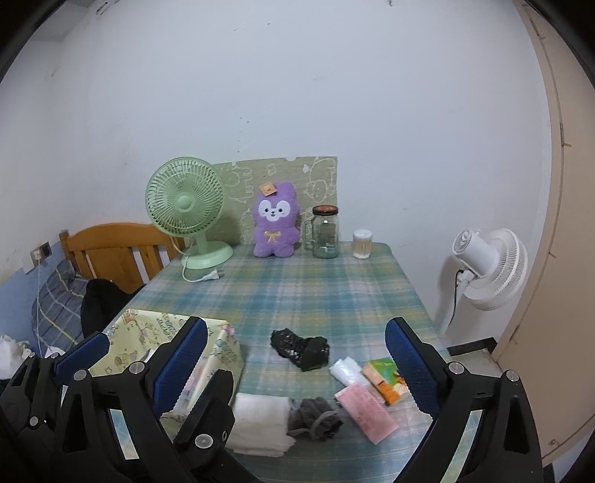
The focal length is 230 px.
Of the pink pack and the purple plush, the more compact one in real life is the pink pack.
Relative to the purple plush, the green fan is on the left in the image.
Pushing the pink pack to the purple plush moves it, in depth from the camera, farther
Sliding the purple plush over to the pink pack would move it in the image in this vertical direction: down.
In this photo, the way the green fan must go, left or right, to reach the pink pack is right.
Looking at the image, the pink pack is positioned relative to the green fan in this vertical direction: down.
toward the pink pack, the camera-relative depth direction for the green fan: closer
